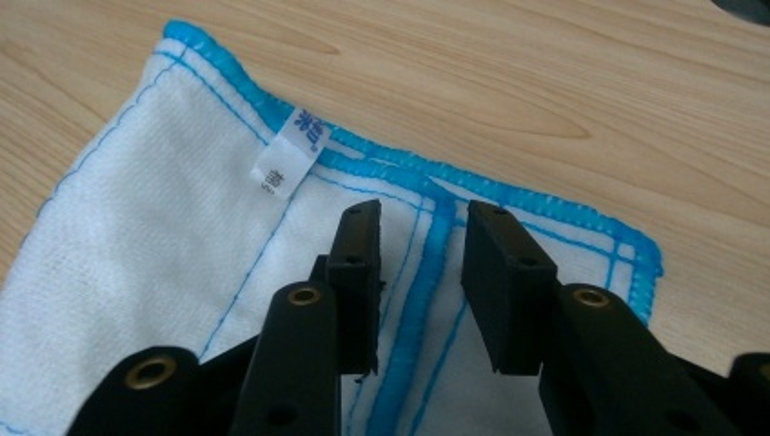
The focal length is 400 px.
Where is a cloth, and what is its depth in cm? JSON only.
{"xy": [177, 238], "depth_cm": 10.1}
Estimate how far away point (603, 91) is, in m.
0.140
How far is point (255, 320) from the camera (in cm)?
9.6
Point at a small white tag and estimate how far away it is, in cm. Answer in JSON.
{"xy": [287, 158], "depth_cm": 11.1}
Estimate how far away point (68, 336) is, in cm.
9.1
